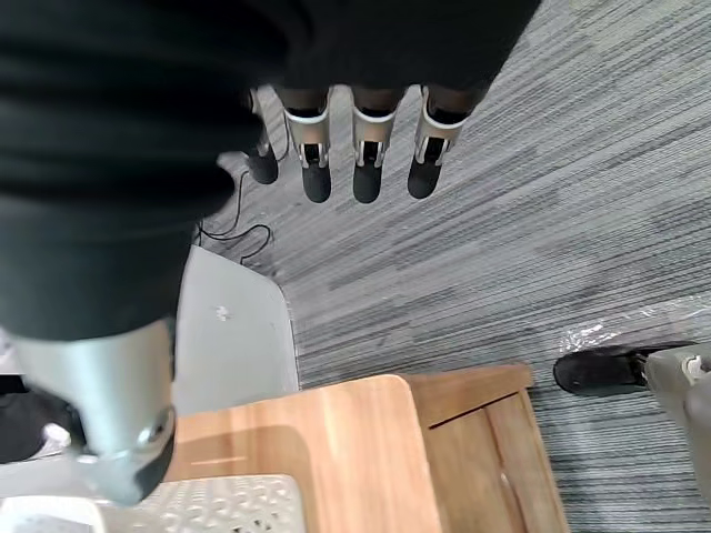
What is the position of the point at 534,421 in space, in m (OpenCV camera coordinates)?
(0.308, 0.232, 0.545)

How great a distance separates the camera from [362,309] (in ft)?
3.308

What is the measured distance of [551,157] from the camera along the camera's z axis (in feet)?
2.422

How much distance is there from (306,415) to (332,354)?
0.741 m

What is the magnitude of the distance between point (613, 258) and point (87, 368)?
0.796 metres

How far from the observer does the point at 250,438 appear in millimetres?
360

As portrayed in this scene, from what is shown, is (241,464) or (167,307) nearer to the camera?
(167,307)

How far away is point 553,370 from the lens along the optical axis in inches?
25.57

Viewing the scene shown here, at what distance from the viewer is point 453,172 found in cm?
88.6

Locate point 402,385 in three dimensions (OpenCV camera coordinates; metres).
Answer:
(0.047, 0.087, 0.275)

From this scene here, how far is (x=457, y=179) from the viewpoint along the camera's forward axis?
878 millimetres

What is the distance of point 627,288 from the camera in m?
0.612

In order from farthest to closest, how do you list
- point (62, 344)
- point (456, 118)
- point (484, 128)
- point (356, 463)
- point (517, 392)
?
point (484, 128), point (517, 392), point (356, 463), point (456, 118), point (62, 344)

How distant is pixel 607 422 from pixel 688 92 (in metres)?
0.633

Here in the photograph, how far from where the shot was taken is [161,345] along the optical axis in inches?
3.67

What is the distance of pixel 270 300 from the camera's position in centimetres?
115.9

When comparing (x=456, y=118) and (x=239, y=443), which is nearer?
(x=456, y=118)

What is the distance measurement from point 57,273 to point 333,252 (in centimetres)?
105.3

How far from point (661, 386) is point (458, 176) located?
0.649 metres

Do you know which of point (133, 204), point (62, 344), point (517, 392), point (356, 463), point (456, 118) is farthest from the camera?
point (517, 392)

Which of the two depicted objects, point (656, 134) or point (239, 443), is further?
point (656, 134)

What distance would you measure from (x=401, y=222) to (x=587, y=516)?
760 mm

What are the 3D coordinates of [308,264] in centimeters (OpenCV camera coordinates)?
(-13.2, -5.2, 117.2)
